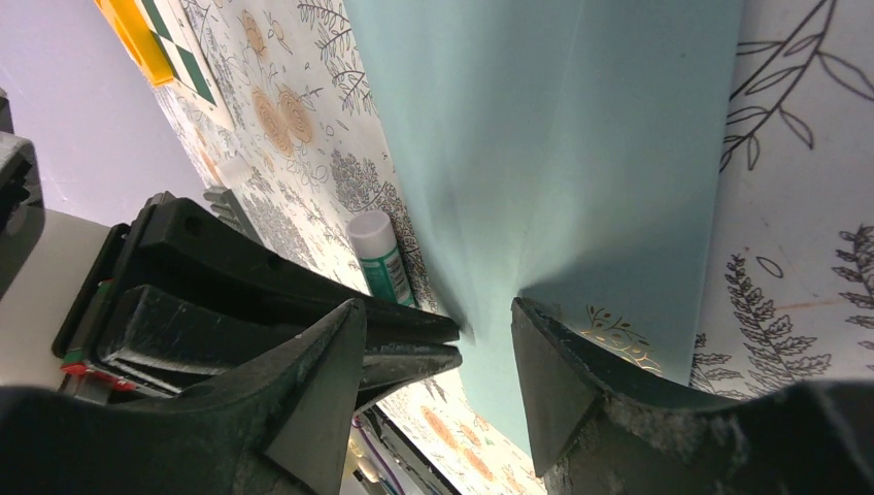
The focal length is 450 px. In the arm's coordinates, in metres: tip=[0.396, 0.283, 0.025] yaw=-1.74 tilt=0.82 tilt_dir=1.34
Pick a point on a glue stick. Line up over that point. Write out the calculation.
Glue stick: pixel (371, 234)
Going straight down, the gripper lands at: (484, 272)
Gap right in the picture ≈ -0.048 m
Gap up in the picture ≈ -0.007 m (measured in the arm's xy plane; from this camera angle, the point appears above the landing spot)
Picture right, in the arm's axes = (cos(yaw), sin(yaw)) = (cos(-1.74), sin(-1.74)) = (-0.168, -0.986)
Picture up, in the arm's axes = (-sin(yaw), cos(yaw)) = (0.986, -0.168)
Move = gap right · picture right + gap up · picture up = -0.048 · (-0.168, -0.986) + (-0.007) · (0.986, -0.168) = (0.001, 0.049) m
Goal = tip + move = (0.396, 0.283) + (0.001, 0.049) = (0.397, 0.332) m
Distance to move = √(0.001² + 0.049²) = 0.049 m
Lined up already (within 0.02 m)? 0.049 ≥ 0.02, so no
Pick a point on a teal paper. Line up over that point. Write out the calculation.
Teal paper: pixel (553, 100)
Going straight down, the gripper lands at: (484, 272)
Gap right in the picture ≈ 0.016 m
Gap up in the picture ≈ 0.073 m
Picture right, in the arm's axes = (cos(yaw), sin(yaw)) = (cos(-1.74), sin(-1.74)) = (-0.168, -0.986)
Picture up, in the arm's axes = (-sin(yaw), cos(yaw)) = (0.986, -0.168)
Move = gap right · picture right + gap up · picture up = 0.016 · (-0.168, -0.986) + 0.073 · (0.986, -0.168) = (0.069, -0.028) m
Goal = tip + move = (0.396, 0.283) + (0.069, -0.028) = (0.465, 0.255) m
Distance to move = √(0.069² + (-0.028)²) = 0.074 m
Lined up already (within 0.02 m)? 0.074 ≥ 0.02, so no
